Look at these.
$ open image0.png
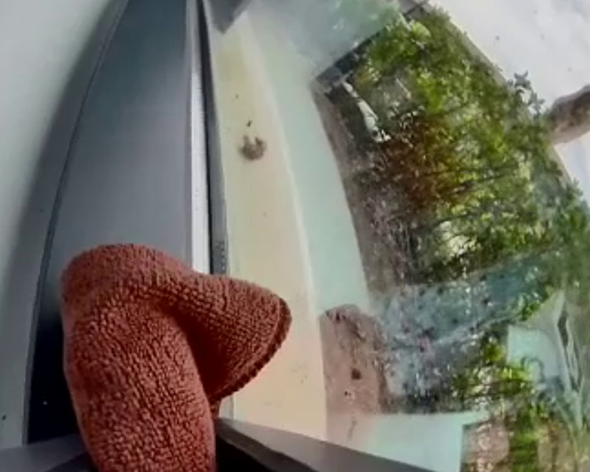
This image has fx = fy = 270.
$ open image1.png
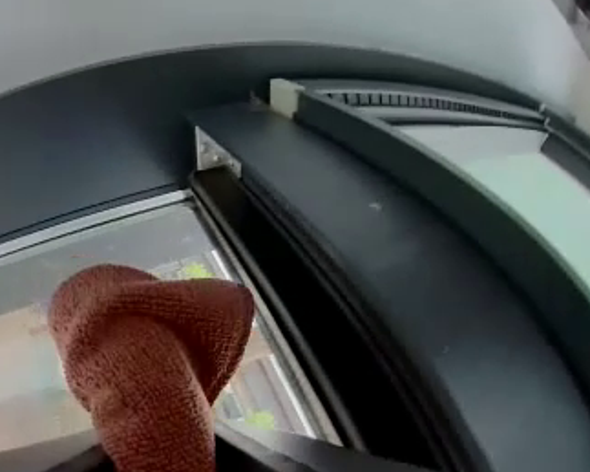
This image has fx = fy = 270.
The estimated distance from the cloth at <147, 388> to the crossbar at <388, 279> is 9.5 centimeters.
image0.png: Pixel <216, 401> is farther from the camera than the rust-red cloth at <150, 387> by 2.3 centimeters.
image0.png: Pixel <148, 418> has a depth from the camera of 5.6 centimeters.
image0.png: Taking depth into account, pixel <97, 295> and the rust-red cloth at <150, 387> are 3.1 centimeters apart.
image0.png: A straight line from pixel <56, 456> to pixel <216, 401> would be 5.5 centimeters long.
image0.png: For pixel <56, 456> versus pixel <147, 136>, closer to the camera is pixel <56, 456>.
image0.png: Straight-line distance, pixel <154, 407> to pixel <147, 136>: 13.8 centimeters.
